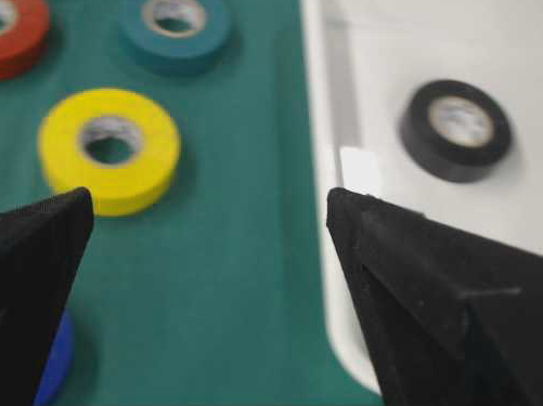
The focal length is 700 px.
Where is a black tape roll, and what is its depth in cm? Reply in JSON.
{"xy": [454, 130], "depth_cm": 43.6}
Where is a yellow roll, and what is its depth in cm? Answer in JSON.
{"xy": [93, 115], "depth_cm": 38.9}
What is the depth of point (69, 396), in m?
0.324
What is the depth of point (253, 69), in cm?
45.1
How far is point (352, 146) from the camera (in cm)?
42.8
